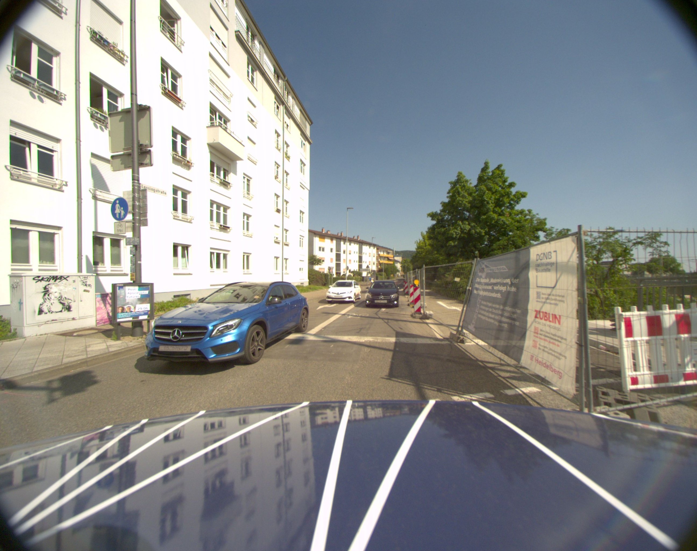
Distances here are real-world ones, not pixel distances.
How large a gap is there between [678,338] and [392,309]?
10.6 metres

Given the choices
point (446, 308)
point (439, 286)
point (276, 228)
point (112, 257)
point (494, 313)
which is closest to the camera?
point (494, 313)

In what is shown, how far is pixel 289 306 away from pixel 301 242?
24032 mm

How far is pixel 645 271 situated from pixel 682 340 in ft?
44.7

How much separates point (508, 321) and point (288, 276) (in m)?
22.1

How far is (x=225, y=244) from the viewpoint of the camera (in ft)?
50.8

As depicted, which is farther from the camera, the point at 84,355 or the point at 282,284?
the point at 282,284

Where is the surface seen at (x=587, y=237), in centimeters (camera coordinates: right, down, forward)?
(1133, -195, 1164)

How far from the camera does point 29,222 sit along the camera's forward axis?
24.0 ft

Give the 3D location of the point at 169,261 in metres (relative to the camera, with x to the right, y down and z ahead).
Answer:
(-8.67, -0.82, 11.77)

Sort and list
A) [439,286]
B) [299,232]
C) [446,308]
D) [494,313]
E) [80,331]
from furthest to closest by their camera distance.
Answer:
1. [439,286]
2. [299,232]
3. [446,308]
4. [80,331]
5. [494,313]

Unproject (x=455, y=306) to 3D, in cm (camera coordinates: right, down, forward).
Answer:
(642, 169, 1490)

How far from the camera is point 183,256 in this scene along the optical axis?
13491 millimetres

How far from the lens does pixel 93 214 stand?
8.83 metres

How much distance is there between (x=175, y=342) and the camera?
3.70 m

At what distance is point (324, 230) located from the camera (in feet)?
241

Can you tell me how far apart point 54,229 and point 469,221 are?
2538 cm

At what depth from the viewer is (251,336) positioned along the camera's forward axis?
172 inches

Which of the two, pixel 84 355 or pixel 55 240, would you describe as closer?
pixel 84 355

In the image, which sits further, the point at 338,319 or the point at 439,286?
the point at 439,286

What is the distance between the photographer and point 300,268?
91.2ft

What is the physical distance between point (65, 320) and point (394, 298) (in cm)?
1187

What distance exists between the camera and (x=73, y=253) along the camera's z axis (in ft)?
27.3
